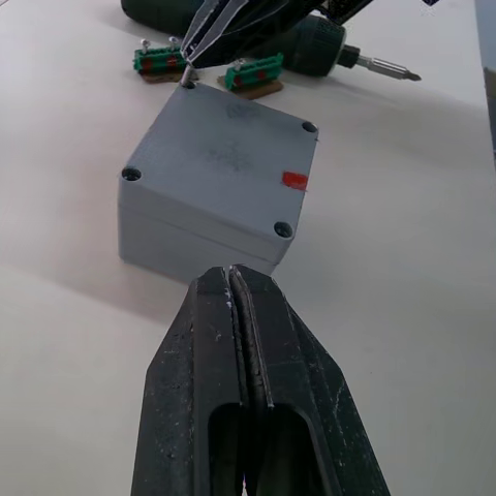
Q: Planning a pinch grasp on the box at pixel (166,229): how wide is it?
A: 7.3 cm
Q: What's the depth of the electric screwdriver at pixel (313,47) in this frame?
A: 29.6 cm
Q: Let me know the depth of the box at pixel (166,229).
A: 17.4 cm
